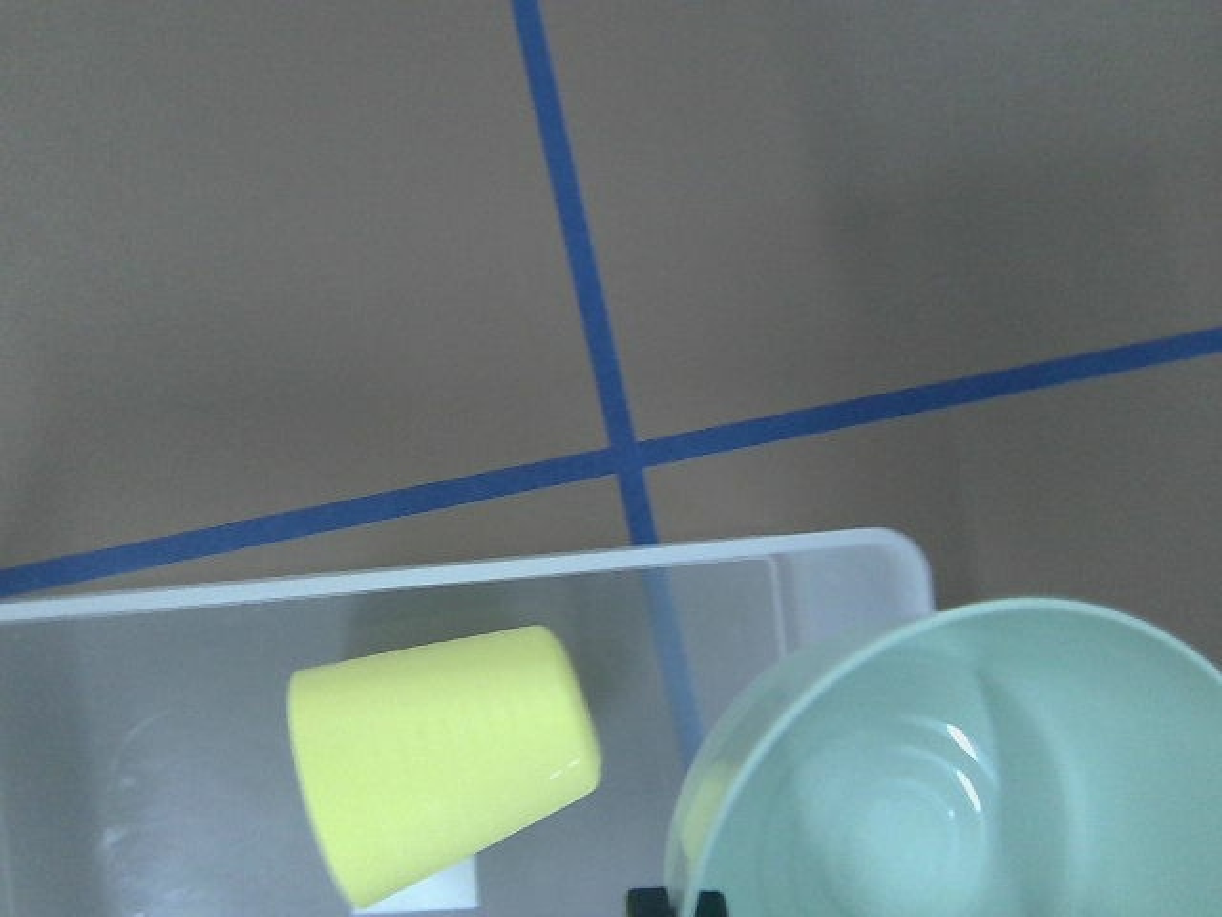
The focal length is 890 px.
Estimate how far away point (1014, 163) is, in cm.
34.3
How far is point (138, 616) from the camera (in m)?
0.318
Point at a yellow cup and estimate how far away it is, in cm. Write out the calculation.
Pixel: (440, 746)
Opposite edges: (305, 797), (587, 708)
Size in pixels = √((587 − 305)² + (797 − 708)²) = 296 px
Actual size ≈ 8.4 cm
Depth = focal length × actual size ÷ size in pixels = 890 × 8.4 ÷ 296 = 25.3 cm
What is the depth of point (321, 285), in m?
0.325
